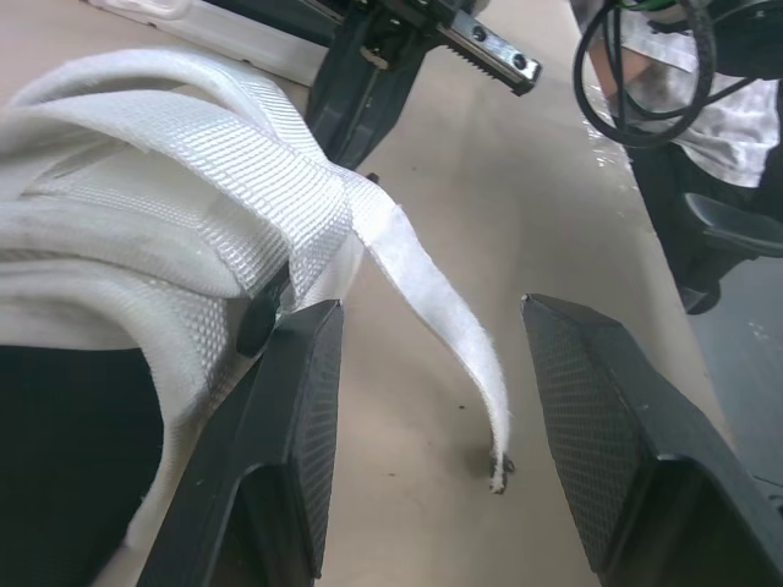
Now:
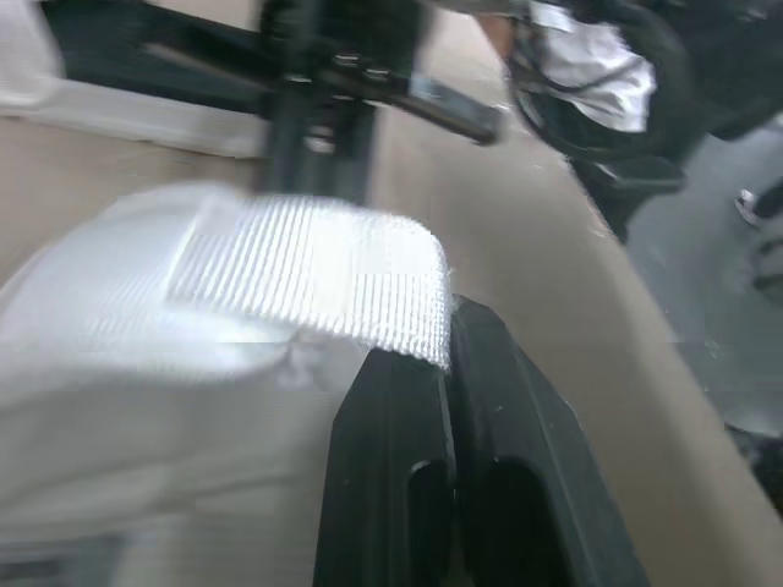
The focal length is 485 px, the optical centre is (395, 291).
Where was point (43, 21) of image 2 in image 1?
out of view
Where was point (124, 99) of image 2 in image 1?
[235, 21]
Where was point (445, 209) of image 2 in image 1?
[497, 177]
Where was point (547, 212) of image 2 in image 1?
[603, 205]
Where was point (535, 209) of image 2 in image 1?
[590, 200]
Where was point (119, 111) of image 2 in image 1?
[229, 31]
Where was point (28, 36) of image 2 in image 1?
out of view
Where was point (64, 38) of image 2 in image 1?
out of view
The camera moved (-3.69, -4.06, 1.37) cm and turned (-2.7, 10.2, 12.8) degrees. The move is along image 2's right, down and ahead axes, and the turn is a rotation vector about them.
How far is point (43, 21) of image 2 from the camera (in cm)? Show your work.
Match in image 1: out of view, so can't triangulate
Depth by eye ≈ 19.2 cm
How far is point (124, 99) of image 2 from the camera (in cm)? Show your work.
Match in image 1: (235, 21)
Lens distortion: small
Corrected for the turn = (235, 21) rotated by (2.7, -10.2, -12.8) degrees = (58, 21)
Shift in y = 21 - 99 = -78 px
Pixels from centre = 21 - 291 = -270 px
Depth = (focal length · move down - pixels from centre · move ahead) / shift = (485 · (-4.06) - (-270) · 1.37) / (-78) = (-1969.1 - (-369.9)) / (-78) = -1599.2 / (-78) = 20.5 cm
